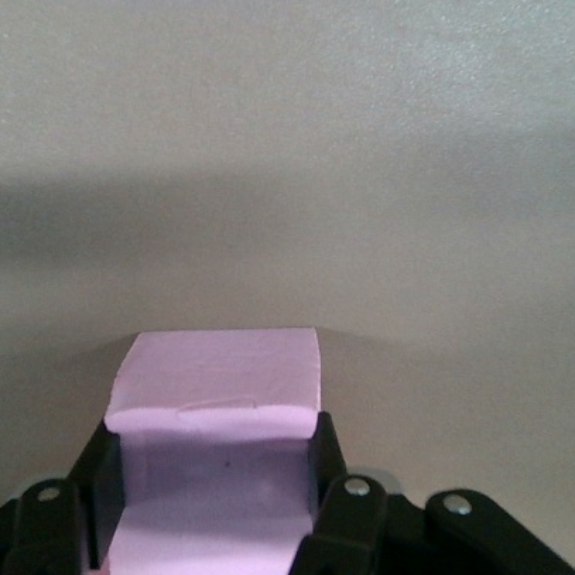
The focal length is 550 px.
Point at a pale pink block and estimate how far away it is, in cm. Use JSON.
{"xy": [214, 408], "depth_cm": 13.6}
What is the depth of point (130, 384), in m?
0.150
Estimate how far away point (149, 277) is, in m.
0.189
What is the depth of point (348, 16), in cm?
17.4
